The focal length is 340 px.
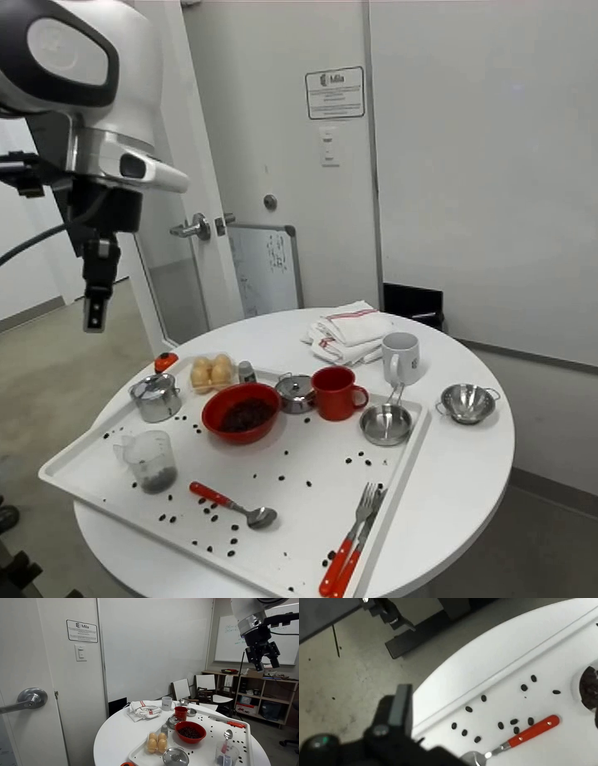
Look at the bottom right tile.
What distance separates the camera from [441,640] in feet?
4.42

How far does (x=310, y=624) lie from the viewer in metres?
0.47

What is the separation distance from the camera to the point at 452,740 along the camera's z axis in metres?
0.58

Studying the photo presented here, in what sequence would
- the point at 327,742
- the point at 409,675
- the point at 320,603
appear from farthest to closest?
the point at 409,675 > the point at 320,603 > the point at 327,742

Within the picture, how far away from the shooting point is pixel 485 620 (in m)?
1.35

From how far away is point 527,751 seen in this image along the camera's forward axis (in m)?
0.56

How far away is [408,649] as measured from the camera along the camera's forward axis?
1.34m

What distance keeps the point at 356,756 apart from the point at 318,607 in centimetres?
41.0

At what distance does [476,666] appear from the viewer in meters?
0.58

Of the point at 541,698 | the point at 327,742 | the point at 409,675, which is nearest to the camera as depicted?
the point at 327,742

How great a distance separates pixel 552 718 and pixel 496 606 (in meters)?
0.88

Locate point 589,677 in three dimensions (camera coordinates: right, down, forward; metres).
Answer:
(0.217, -0.008, 0.528)

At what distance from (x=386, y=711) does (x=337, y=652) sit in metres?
1.33

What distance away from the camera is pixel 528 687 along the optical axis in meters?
0.56

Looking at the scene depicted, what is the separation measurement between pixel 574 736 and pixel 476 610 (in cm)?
89.3

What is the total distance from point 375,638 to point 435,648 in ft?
0.83

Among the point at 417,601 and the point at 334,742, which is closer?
the point at 334,742

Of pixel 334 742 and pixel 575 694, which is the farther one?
pixel 575 694

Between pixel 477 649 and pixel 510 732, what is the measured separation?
0.489 feet

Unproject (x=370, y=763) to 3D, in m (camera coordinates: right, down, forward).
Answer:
(-0.025, 0.026, 0.112)

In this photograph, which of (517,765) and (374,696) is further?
(374,696)

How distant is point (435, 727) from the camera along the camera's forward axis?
0.58m

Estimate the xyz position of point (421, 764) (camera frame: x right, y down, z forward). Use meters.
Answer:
(-0.007, 0.022, 0.091)
